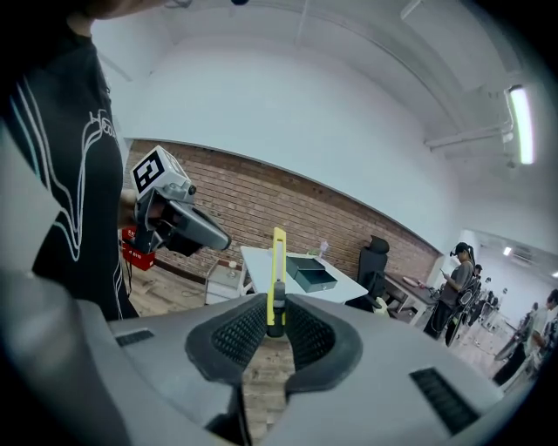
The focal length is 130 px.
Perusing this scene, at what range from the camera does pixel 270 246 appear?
1.308 metres

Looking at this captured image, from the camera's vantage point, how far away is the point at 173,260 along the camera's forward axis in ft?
4.009

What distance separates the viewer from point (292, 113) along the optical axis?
3.153 feet

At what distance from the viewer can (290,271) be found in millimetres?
729

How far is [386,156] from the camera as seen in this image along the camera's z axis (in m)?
1.117

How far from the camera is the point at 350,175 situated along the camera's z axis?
1126 mm

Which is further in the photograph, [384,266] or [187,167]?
[384,266]

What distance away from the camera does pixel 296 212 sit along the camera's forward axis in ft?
4.184

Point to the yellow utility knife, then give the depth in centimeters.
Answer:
[277,257], 12.5 centimeters

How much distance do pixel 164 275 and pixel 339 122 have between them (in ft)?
7.975

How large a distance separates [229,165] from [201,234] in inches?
46.31

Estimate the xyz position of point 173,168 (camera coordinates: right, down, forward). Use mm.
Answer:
(-158, -87, 157)

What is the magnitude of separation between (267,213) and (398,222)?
155.1 cm

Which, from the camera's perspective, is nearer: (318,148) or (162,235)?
(162,235)

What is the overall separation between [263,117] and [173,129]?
85.1 centimetres

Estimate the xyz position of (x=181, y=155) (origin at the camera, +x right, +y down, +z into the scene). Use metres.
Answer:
(-0.968, -0.704, 1.039)

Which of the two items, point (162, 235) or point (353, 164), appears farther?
point (353, 164)

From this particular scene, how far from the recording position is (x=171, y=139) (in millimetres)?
877
